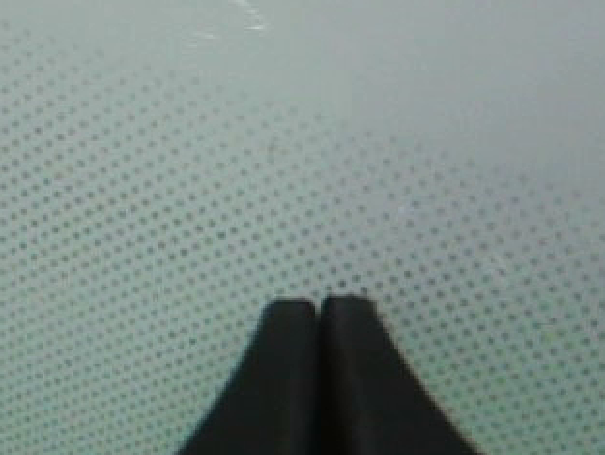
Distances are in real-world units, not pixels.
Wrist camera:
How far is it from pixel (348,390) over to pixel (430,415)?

8 millimetres

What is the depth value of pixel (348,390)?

94 millimetres

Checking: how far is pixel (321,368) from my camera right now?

101 millimetres

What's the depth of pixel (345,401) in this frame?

93 millimetres

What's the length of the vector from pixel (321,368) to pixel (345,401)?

9 millimetres

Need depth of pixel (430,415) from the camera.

91 millimetres

